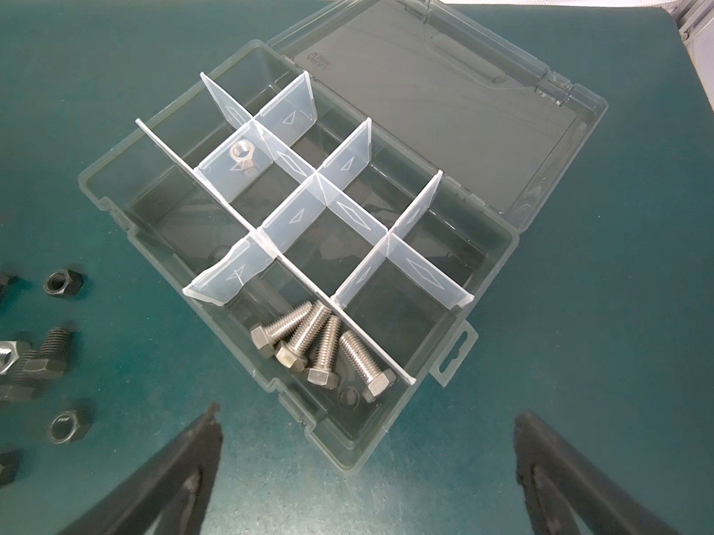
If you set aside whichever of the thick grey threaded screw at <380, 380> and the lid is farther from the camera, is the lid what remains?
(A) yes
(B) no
(B) no
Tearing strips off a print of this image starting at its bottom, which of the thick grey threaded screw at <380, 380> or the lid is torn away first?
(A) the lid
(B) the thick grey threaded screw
(B) the thick grey threaded screw
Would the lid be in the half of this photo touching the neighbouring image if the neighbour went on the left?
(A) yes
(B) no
(B) no
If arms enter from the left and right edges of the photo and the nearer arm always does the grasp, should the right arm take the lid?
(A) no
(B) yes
(B) yes
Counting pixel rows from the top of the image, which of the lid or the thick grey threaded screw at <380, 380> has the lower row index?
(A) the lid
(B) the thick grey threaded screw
(A) the lid
